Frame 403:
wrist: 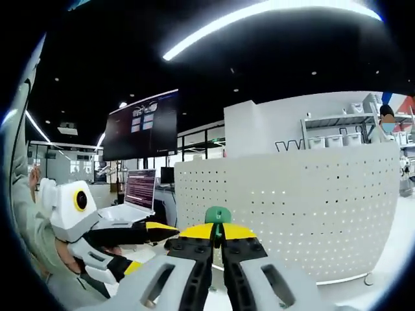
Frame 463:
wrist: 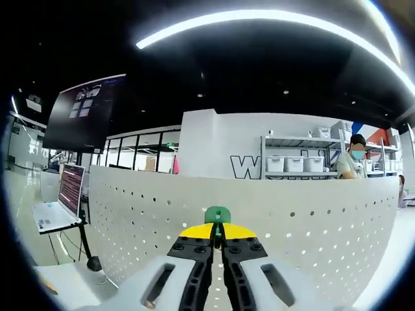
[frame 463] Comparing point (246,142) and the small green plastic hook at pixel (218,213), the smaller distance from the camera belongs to the small green plastic hook at pixel (218,213).
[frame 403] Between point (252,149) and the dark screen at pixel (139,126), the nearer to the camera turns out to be the dark screen at pixel (139,126).
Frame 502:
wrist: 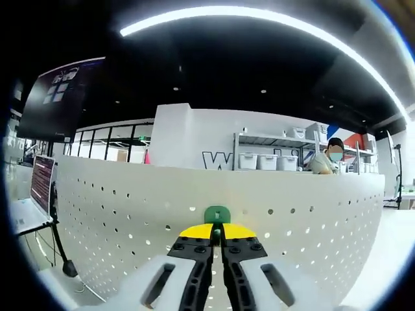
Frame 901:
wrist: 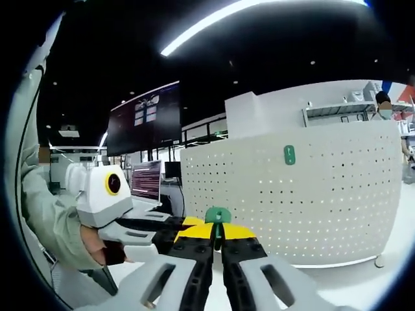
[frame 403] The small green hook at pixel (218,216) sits 4.6 inches from the camera.
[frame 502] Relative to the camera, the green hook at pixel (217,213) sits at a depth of 4.7 inches.
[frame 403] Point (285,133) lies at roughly 95.8 inches from the camera.
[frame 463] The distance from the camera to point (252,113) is 107.2 inches.
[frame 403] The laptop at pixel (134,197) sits 28.8 inches from the camera.
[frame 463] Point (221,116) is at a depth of 114.6 inches.
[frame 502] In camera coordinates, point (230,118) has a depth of 106.8 inches.
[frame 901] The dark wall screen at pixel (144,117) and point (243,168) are 24.7 inches apart.
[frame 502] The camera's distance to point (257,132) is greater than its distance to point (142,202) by 98.1 inches.
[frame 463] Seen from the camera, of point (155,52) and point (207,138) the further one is point (207,138).
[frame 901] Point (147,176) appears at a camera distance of 29.5 inches.
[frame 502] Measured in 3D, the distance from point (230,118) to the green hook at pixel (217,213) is 108.6 inches.
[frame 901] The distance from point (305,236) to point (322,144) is 8.6 inches.
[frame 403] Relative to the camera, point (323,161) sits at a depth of 8.7 inches.
